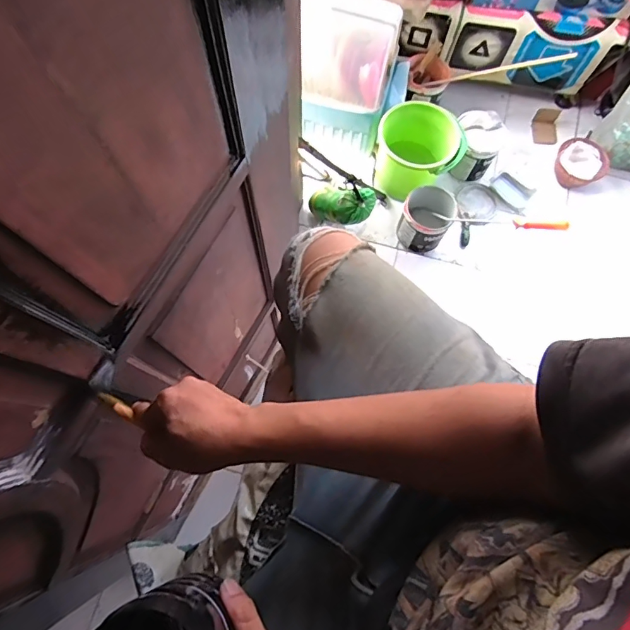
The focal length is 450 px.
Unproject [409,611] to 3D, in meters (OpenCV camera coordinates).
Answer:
(0.063, 0.198, 0.303)

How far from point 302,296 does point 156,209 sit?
17.1 centimetres

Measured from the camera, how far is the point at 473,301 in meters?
1.696

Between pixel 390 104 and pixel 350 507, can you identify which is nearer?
pixel 350 507

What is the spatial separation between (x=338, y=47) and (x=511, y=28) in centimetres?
67.2

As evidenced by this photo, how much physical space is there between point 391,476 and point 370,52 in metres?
1.547

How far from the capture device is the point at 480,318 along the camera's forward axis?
5.671 feet

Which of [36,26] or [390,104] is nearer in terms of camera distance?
[36,26]

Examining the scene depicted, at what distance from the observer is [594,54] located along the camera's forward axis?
1.664 metres

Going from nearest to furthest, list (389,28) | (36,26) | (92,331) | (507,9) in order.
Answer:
(36,26)
(92,331)
(389,28)
(507,9)

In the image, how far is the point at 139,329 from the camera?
0.518m

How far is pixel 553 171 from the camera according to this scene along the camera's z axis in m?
1.714

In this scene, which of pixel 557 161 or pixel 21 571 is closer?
pixel 21 571

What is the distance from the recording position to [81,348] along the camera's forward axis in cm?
41.6

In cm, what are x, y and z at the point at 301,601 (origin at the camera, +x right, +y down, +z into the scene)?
(-1.1, 24.2, 38.4)

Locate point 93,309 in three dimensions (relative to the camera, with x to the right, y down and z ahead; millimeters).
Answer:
(-211, -6, 432)

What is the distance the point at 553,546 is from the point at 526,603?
3.5 cm

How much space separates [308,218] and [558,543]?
1533mm

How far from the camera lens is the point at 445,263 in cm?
163.3

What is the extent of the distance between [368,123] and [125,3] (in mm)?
1474

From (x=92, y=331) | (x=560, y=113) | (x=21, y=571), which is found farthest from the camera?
(x=560, y=113)

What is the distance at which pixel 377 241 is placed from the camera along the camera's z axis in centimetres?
169.1

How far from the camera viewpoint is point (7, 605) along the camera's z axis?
0.528 meters
